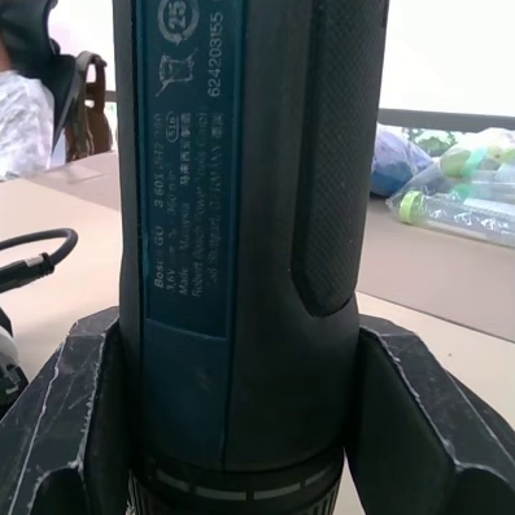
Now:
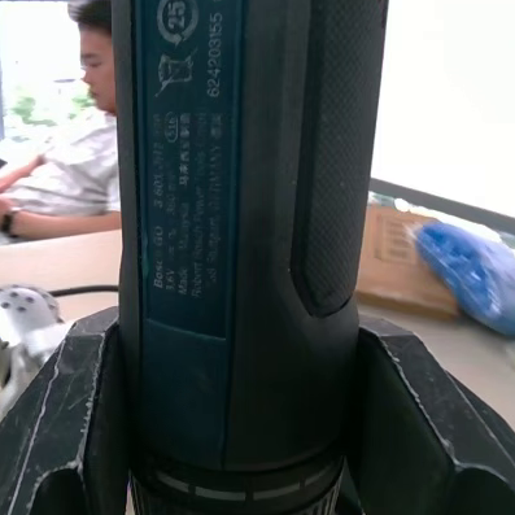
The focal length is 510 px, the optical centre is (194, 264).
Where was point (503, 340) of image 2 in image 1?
[384, 201]
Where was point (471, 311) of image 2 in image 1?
hidden
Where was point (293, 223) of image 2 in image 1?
on the gripper
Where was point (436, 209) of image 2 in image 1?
hidden
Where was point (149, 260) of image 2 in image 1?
on the gripper
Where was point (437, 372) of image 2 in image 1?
on the gripper
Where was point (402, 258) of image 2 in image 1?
hidden
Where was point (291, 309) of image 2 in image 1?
on the gripper
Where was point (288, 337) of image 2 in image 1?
on the gripper
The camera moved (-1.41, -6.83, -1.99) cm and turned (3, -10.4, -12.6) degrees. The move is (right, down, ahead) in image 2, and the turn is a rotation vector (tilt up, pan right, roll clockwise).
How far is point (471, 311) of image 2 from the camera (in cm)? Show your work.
In image 1: hidden, so can't triangulate
Depth by eye: about 56.8 cm
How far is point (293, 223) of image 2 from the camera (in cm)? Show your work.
In image 1: it moves with the camera, so can't triangulate
Depth by eye: about 6.2 cm
